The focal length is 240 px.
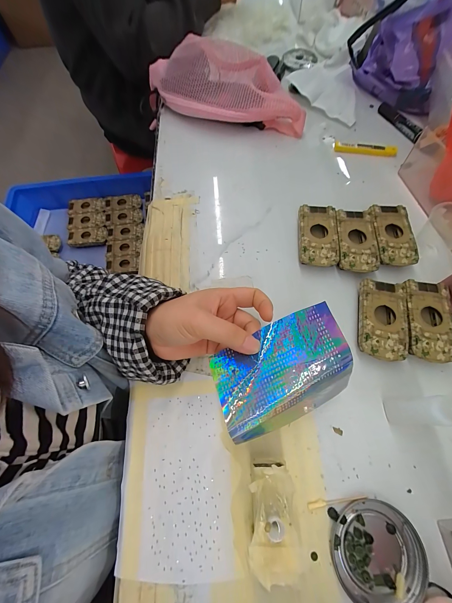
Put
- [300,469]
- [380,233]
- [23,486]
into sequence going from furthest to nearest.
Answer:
[380,233] > [300,469] > [23,486]

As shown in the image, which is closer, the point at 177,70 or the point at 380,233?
the point at 380,233

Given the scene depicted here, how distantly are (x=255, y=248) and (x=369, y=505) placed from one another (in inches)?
12.39

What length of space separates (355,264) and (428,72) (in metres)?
0.404

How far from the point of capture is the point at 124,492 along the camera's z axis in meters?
0.235

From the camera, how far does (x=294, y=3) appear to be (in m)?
0.627

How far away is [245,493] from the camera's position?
0.231m

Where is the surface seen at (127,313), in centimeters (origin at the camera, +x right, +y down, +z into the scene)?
(-8.7, 1.2, 21.8)

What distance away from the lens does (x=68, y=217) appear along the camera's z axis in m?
0.688

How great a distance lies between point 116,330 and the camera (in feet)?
0.745

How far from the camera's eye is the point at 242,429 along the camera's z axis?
0.199 meters

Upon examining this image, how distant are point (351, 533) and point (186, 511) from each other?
15.4 cm

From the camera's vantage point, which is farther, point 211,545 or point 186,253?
point 186,253

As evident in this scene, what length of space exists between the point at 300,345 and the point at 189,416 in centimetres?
14.6

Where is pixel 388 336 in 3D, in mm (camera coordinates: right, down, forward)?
(182, 41, 268)

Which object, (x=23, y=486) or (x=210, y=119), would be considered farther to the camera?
(x=210, y=119)

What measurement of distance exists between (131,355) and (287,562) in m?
0.209

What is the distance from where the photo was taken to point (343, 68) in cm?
52.0

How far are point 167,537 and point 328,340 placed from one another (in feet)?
0.769

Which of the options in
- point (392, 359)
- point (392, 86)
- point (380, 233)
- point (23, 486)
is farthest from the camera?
point (392, 86)

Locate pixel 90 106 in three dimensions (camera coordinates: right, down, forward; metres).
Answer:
(-0.407, -0.584, 0.773)

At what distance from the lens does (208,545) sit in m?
0.214

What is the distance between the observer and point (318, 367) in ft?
0.688
